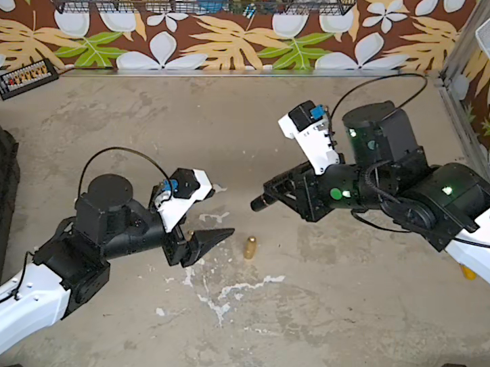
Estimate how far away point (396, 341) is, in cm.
83.9
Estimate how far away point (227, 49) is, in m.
1.218
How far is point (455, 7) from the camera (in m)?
1.109
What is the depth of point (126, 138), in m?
1.112
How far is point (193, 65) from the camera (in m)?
1.261
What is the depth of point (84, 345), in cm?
83.7
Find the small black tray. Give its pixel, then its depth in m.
(21, 78), 1.192 m
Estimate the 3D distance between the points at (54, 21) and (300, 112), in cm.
72.5
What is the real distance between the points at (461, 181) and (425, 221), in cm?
6.0
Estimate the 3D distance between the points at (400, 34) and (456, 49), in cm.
14.7
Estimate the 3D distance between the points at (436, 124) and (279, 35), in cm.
42.0
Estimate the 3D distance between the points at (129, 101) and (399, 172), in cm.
74.0
